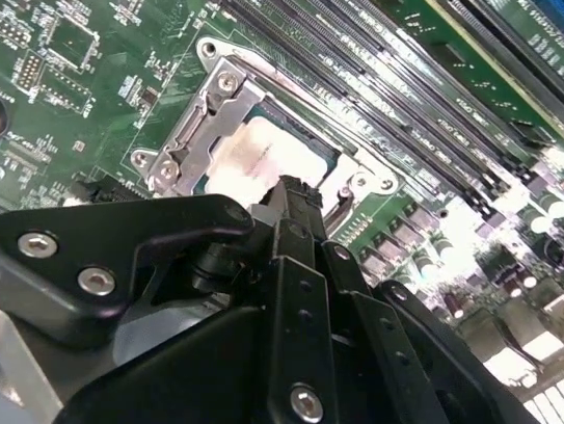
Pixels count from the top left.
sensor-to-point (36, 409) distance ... 0.06 metres
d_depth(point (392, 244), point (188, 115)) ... 0.03 metres
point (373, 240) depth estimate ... 0.20 metres
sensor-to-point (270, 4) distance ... 0.15 metres
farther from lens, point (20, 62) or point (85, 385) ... point (20, 62)
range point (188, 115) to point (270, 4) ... 0.05 metres
